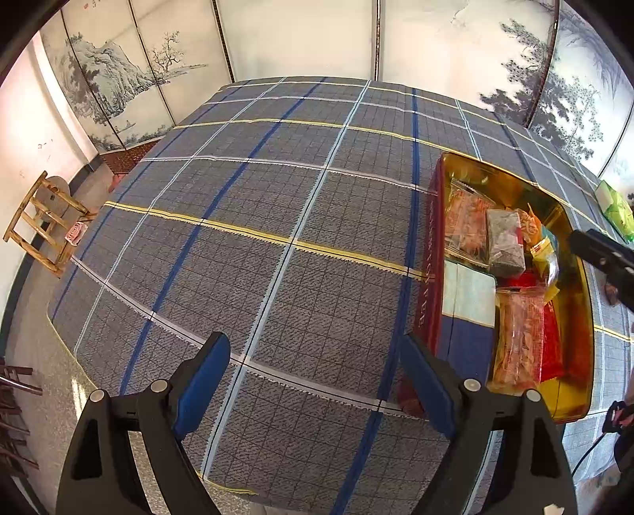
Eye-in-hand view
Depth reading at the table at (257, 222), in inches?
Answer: Around 9.1 in
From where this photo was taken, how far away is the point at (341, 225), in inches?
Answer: Around 8.8 in
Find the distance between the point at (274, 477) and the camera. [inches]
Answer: Around 4.8 in
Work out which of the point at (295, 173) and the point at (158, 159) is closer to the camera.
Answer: The point at (295, 173)
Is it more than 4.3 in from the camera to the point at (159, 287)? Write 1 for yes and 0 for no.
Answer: 1
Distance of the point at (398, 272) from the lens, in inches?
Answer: Around 7.7 in
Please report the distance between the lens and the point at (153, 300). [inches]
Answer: Around 7.7 in
